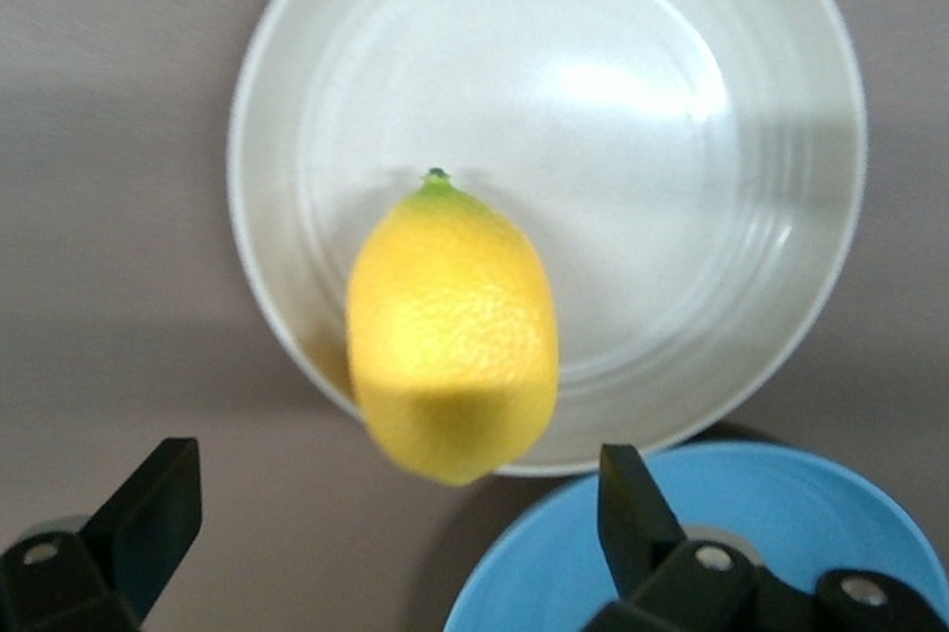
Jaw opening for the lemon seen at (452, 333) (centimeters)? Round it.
6 centimeters

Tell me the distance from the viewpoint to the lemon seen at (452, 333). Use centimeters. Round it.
18 centimeters

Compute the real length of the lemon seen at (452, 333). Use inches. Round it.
4 inches

